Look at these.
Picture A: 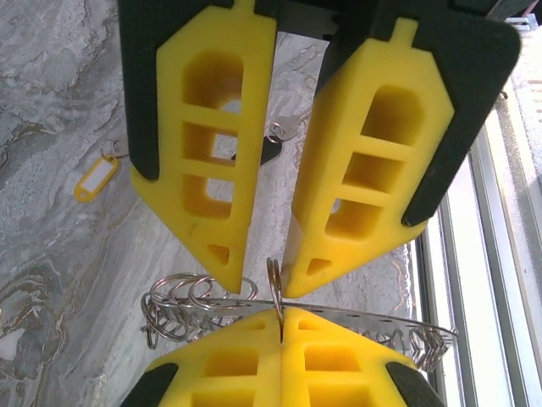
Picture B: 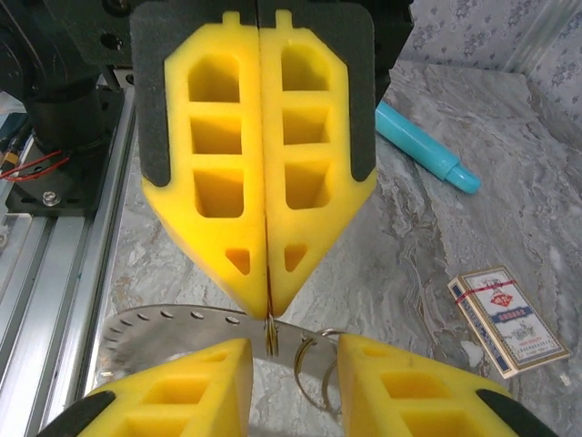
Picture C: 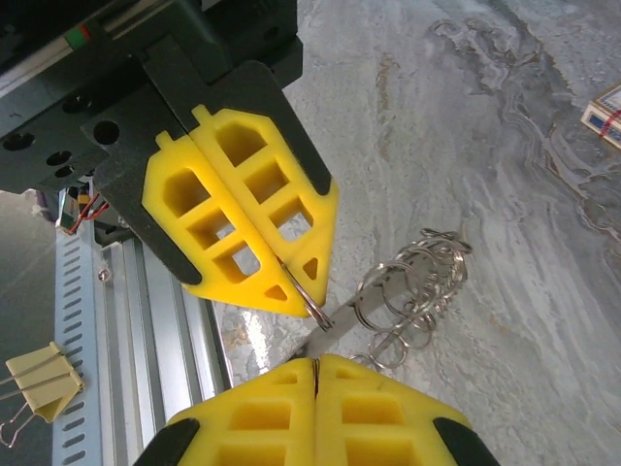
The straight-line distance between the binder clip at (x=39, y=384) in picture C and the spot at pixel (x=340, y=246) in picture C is 0.237 m.
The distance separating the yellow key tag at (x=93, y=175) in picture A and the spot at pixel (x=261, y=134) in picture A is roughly 0.280 m.
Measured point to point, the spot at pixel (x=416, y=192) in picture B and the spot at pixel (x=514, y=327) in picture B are 0.176 m apart.
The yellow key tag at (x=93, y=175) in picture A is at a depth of 0.294 m.
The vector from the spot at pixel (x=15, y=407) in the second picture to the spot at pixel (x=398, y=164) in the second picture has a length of 0.422 m.
